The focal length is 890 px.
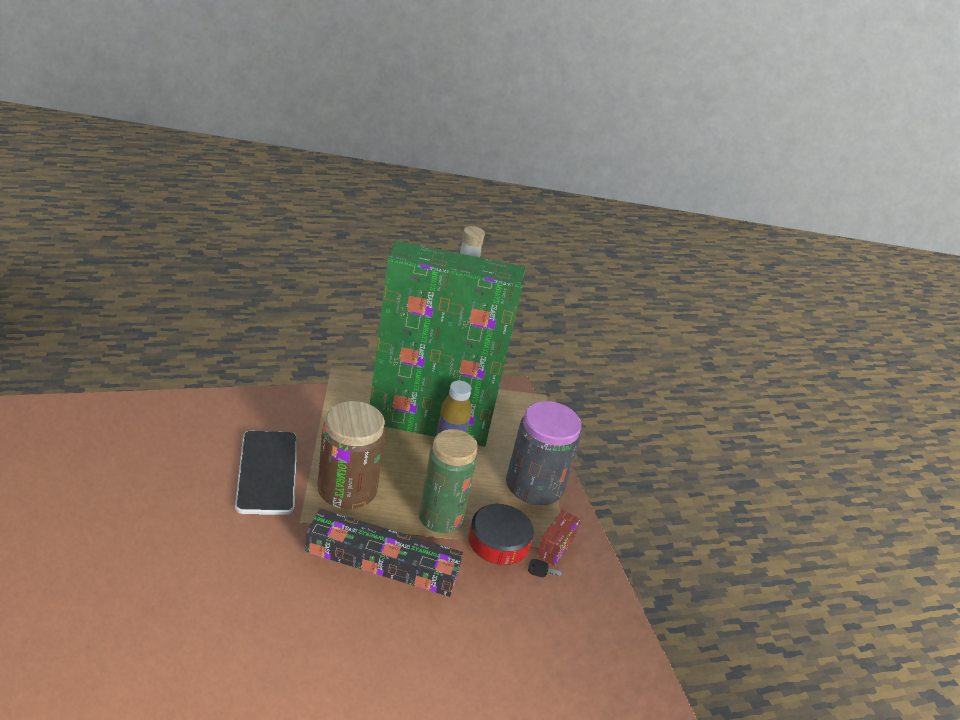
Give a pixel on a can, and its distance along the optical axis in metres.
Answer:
[501, 534], 1.182 metres

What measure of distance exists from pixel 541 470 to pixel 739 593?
102.5 centimetres

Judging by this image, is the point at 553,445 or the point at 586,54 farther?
the point at 586,54

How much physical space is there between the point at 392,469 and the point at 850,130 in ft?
9.423

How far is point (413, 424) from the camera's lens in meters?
1.357

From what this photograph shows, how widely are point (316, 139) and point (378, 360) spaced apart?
2.424 m

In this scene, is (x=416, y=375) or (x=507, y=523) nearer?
(x=507, y=523)

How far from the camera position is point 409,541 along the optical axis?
1141 millimetres

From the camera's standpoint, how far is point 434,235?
3150 mm

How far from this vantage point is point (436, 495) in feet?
3.833

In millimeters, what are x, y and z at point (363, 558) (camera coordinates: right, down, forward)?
(-147, 251, 1128)

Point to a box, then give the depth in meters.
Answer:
(383, 552), 1.120 meters

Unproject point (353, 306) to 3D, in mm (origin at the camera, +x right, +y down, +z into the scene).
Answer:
(-384, -162, 2710)

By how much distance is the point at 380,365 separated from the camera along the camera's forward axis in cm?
129.9

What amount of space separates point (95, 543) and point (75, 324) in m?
1.485

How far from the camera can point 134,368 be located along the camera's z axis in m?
2.312

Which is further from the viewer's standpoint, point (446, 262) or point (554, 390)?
point (554, 390)

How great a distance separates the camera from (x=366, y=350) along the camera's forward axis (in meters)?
2.543

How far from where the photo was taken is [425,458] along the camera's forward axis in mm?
1326
